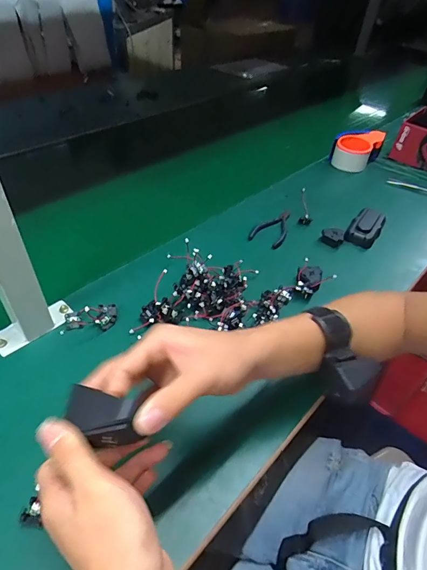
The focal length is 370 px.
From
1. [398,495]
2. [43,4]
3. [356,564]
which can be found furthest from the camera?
[43,4]

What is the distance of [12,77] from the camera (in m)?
1.328

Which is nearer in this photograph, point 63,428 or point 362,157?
point 63,428

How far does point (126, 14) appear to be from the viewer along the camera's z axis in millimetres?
2034

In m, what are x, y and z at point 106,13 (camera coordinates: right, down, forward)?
(-0.405, -1.025, 1.396)

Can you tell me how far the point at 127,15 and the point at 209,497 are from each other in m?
2.436

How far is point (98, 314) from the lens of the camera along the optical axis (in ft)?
1.569

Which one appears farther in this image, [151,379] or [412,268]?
[412,268]

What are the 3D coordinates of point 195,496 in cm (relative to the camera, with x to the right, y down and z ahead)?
(-1.7, 19.7, 34.4)

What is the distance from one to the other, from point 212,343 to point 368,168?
753 millimetres

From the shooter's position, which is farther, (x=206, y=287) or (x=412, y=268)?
(x=412, y=268)

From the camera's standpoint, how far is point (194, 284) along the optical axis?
527 mm

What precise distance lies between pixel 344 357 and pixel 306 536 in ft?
0.737

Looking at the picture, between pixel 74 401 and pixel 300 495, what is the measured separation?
315mm

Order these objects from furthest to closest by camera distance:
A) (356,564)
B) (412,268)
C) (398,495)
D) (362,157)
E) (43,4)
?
(43,4), (362,157), (412,268), (398,495), (356,564)

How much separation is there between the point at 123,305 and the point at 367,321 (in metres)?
0.303

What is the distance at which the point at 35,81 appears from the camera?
139.3 cm

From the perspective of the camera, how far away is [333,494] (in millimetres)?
441

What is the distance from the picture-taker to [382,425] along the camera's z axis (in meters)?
0.811

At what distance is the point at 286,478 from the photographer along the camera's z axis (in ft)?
1.481

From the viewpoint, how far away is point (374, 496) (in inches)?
17.56

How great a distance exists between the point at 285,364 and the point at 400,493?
0.847ft

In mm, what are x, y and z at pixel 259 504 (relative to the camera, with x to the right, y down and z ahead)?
(56, 266, 447)
